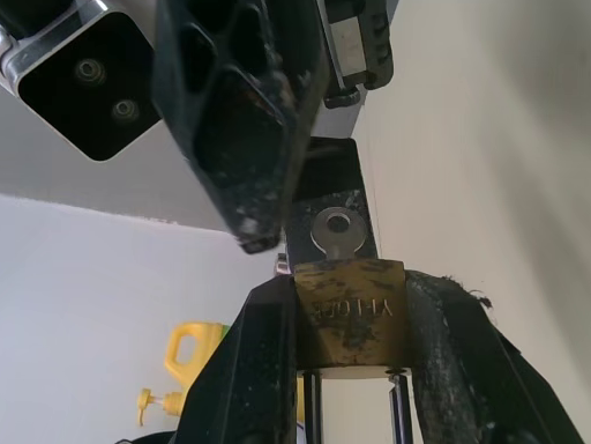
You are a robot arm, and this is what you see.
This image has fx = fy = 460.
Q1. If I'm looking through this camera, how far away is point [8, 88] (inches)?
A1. 5.3 inches

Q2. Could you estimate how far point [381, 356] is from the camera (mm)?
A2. 85 millimetres

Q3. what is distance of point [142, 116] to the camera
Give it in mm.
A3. 149 millimetres

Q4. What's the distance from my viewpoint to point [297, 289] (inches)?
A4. 3.7 inches

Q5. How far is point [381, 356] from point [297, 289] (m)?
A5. 0.022 metres

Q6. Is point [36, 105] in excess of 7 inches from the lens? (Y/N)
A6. N

